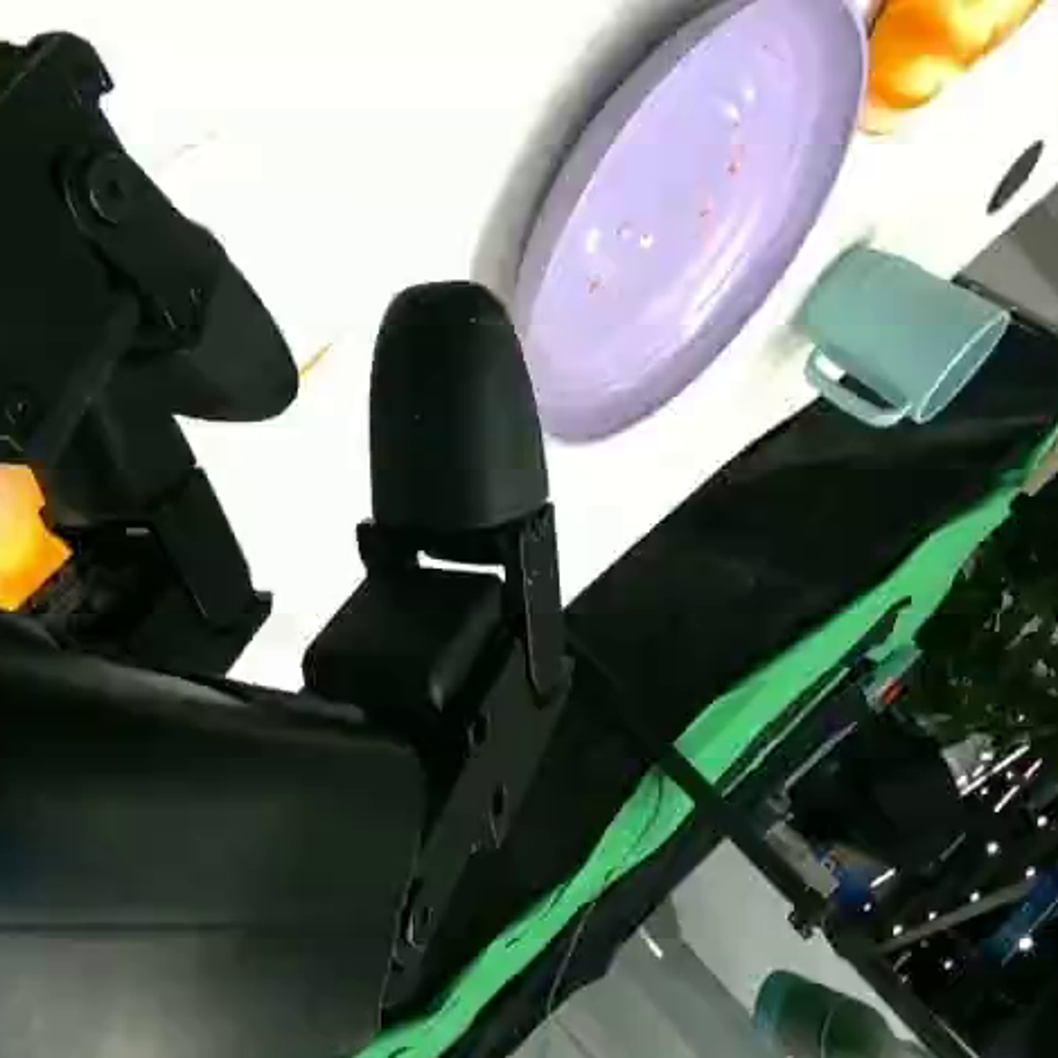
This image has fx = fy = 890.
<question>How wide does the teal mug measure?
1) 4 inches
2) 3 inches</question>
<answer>1) 4 inches</answer>
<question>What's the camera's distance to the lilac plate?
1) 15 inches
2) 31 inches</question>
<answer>1) 15 inches</answer>
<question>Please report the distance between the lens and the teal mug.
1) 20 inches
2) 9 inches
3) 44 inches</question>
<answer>1) 20 inches</answer>
